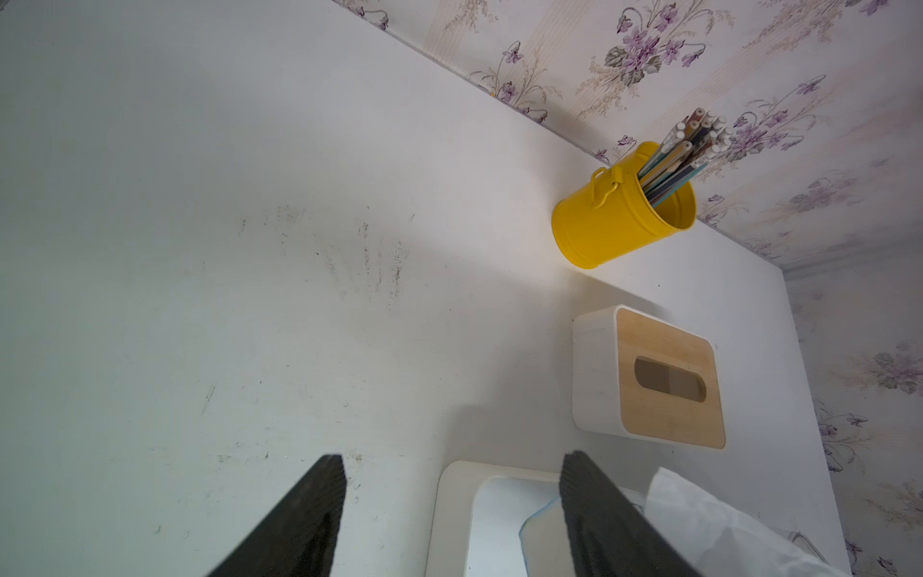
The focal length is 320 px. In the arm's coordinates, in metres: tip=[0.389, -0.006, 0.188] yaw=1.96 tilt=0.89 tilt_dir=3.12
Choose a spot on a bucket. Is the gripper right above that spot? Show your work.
Bucket: pixel (607, 221)
Spot straight below the gripper: (351, 426)
Gap right in the picture: about 0.229 m
Gap up in the picture: about 0.183 m
Picture right, in the arm's axes = (cos(yaw), sin(yaw)) = (cos(1.96), sin(1.96)) = (-0.379, 0.925)
Picture up, in the arm's axes = (-sin(yaw), cos(yaw)) = (-0.925, -0.379)
Move = gap right * picture right + gap up * picture up = 0.229 * (-0.379, 0.925) + 0.183 * (-0.925, -0.379) = (-0.256, 0.142) m
Goal = tip + move = (0.389, -0.006) + (-0.256, 0.142) = (0.133, 0.136) m
Distance to move = sqrt((-0.256)^2 + 0.142^2) = 0.293 m
Lined up (within 0.02 m)? 0.293 >= 0.02, so no
